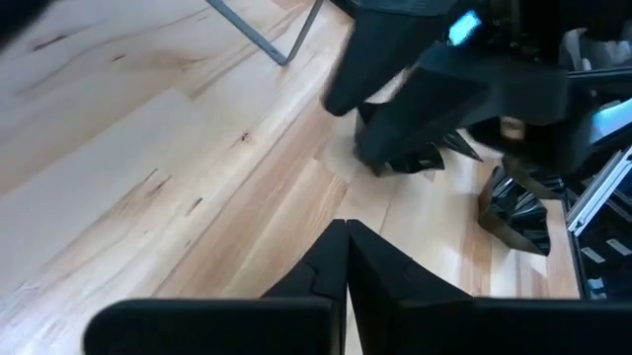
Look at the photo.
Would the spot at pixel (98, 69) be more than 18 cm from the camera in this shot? yes
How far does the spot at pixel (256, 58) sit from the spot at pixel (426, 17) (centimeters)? roughly 26.2 cm
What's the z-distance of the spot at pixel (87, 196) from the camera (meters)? 0.195 m from the camera.
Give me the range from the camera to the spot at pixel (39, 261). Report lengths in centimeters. The depth is 16.8 cm.
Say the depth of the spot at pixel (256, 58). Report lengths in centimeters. 33.4 cm or so.
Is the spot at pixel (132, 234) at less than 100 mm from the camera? no
